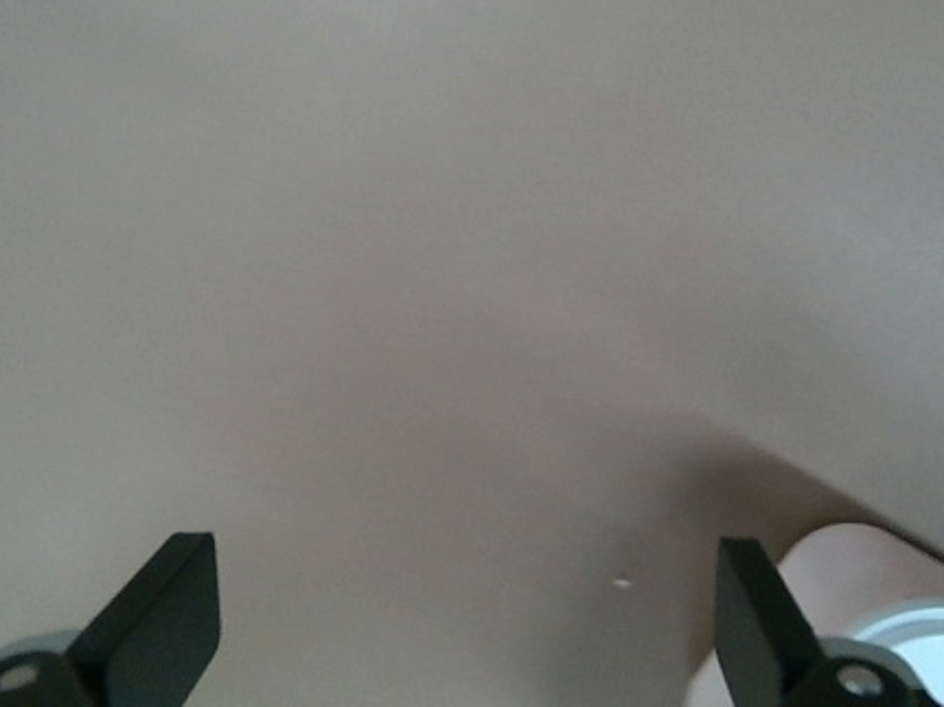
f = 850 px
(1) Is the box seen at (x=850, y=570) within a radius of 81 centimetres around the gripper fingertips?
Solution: yes
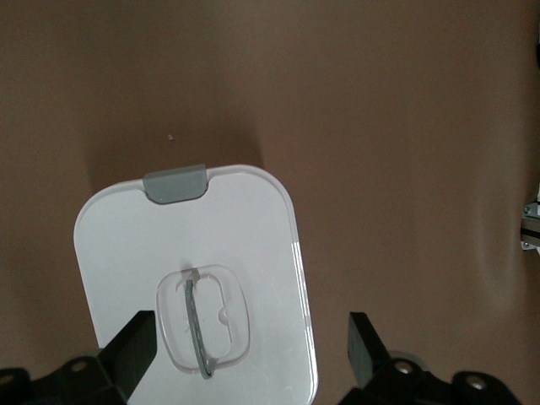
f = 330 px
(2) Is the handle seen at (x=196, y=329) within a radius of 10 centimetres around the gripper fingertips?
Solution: no
